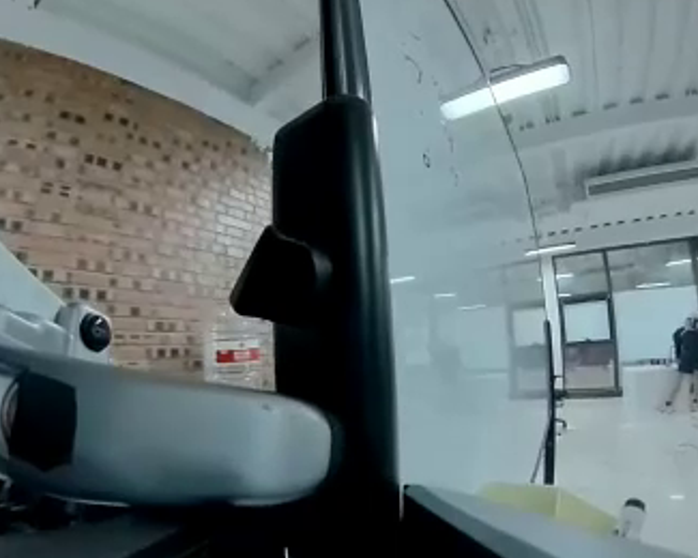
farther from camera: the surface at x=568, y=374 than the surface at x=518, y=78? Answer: Yes.
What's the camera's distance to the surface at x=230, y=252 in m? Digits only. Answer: 1.48
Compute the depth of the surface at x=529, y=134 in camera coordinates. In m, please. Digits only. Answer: 2.17
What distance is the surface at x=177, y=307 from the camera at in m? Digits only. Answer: 1.22
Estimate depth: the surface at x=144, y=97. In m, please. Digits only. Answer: 1.24
